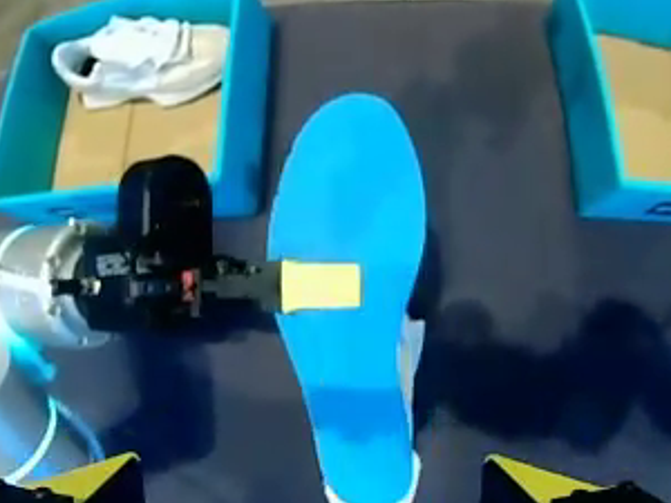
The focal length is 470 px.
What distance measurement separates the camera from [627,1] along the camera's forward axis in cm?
48.5

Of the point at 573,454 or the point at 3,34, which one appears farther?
the point at 3,34

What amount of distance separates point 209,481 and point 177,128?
0.495m

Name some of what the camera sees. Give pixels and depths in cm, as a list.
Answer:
- shoe (374, 501): 27.5 cm
- insole (352, 177): 25.8 cm

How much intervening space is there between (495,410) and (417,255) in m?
0.367

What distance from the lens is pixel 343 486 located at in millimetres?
279

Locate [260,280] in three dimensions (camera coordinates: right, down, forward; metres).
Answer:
(-0.038, 0.015, 0.240)

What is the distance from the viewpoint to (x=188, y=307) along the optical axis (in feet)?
0.835

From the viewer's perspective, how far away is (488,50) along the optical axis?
594 millimetres

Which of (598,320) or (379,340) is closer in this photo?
(379,340)

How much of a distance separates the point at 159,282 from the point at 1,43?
8.305ft

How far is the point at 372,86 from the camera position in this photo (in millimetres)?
608

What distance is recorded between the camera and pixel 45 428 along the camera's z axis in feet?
0.988

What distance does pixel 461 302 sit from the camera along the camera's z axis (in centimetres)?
54.8

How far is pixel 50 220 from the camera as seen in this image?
2.042 ft

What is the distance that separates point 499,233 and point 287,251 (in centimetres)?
37.0

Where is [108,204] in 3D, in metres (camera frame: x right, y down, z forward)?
(-0.282, -0.063, 0.540)
